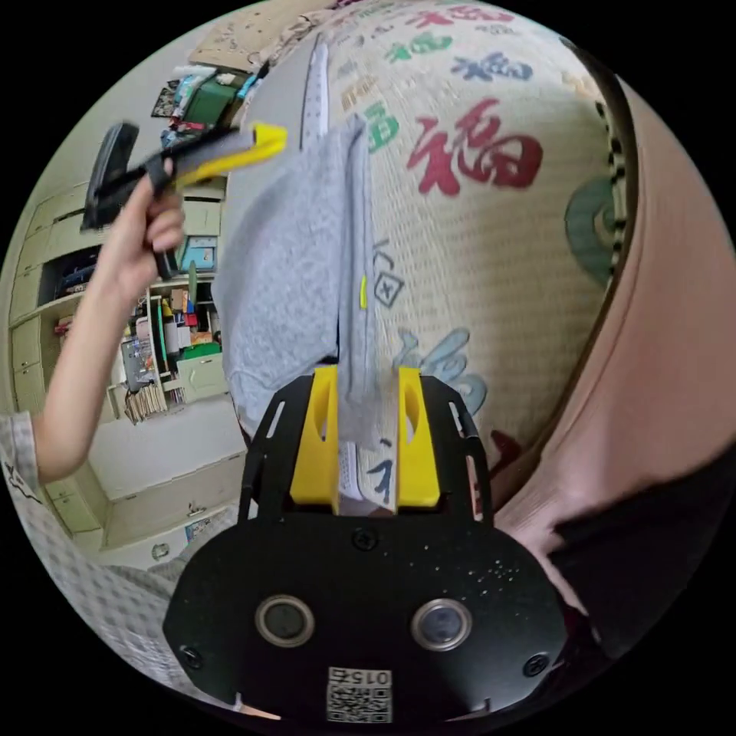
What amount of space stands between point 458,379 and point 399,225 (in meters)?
0.167

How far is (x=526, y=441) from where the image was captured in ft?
0.523

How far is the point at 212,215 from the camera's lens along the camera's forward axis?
1769 millimetres

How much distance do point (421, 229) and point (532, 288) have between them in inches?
4.55

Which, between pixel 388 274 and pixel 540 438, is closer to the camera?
pixel 540 438

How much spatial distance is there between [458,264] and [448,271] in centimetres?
1.2

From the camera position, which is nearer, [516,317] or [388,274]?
[516,317]

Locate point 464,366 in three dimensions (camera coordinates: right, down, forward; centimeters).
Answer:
(8.6, -0.8, 18.9)

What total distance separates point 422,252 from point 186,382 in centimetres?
296.7

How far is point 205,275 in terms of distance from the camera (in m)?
2.154

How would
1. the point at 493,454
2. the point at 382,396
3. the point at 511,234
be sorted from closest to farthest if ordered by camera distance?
1. the point at 511,234
2. the point at 493,454
3. the point at 382,396

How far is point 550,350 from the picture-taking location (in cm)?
13.5

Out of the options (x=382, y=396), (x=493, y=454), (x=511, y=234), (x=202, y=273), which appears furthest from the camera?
(x=202, y=273)

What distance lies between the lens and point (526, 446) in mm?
160

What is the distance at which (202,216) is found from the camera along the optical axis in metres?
1.680

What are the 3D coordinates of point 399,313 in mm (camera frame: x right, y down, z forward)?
(29, -64, 220)

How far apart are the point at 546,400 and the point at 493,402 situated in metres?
0.048

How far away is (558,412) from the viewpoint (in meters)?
0.136

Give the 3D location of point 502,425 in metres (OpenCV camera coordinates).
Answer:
(0.120, 0.046, 0.174)

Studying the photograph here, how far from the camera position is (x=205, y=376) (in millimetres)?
2236

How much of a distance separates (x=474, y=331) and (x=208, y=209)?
10.388ft

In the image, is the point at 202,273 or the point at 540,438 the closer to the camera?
the point at 540,438

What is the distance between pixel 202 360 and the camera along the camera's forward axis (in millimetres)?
2189
